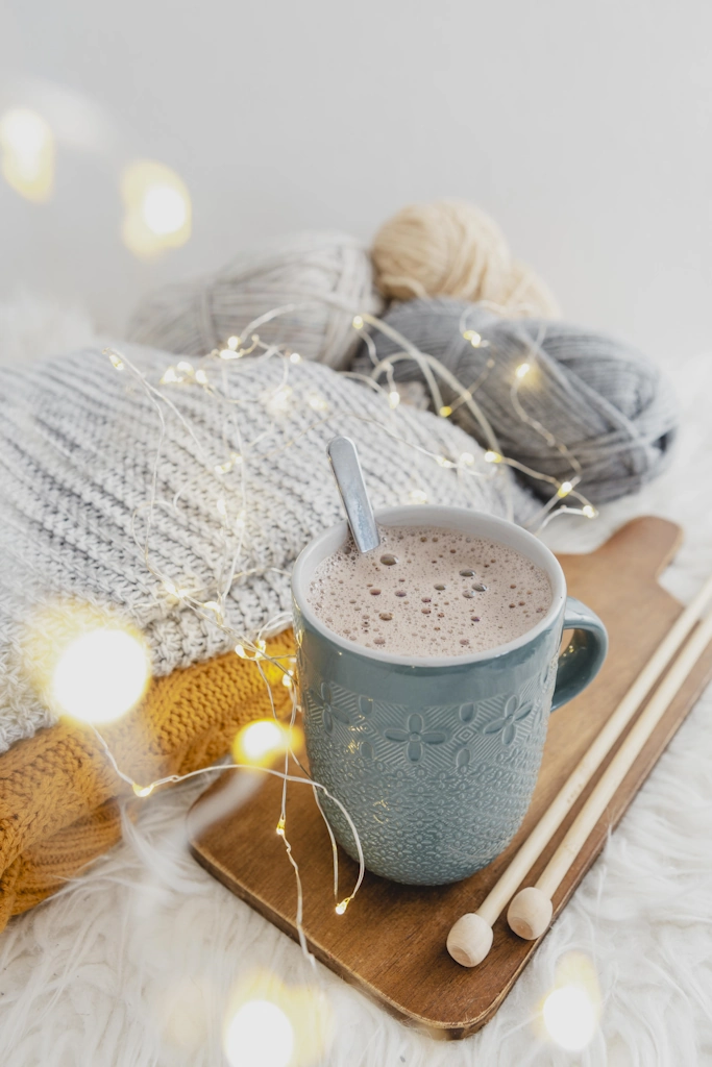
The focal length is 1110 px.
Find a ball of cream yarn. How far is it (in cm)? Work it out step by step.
Pixel: (265, 291)
Opposite edges: (130, 324), (371, 281)
Size in pixels = √((371 − 130)² + (324 − 281)²) = 245 px
Physical size ≈ 13.3 cm
Depth = focal length × physical size ÷ size in pixels = 1110 × 13.3 ÷ 245 = 60.3 cm
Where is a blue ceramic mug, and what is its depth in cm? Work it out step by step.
Pixel: (436, 720)
Opposite edges: (382, 874), (506, 522)
Size in pixels = √((506 − 382)² + (874 − 522)²) = 373 px
Physical size ≈ 11.4 cm
Depth = focal length × physical size ÷ size in pixels = 1110 × 11.4 ÷ 373 = 33.9 cm
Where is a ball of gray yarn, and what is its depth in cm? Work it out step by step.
Pixel: (551, 395)
Opposite edges: (386, 318), (667, 449)
Size in pixels = √((667 − 386)² + (449 − 318)²) = 310 px
Physical size ≈ 15.4 cm
Depth = focal length × physical size ÷ size in pixels = 1110 × 15.4 ÷ 310 = 55.1 cm
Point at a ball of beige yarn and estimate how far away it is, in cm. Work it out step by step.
Pixel: (455, 261)
Opposite edges: (378, 232), (558, 305)
Size in pixels = √((558 − 378)² + (305 − 232)²) = 194 px
Physical size ≈ 11.0 cm
Depth = focal length × physical size ÷ size in pixels = 1110 × 11.0 ÷ 194 = 62.9 cm
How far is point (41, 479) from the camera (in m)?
0.429
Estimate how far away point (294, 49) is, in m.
0.727
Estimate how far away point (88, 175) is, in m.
0.760
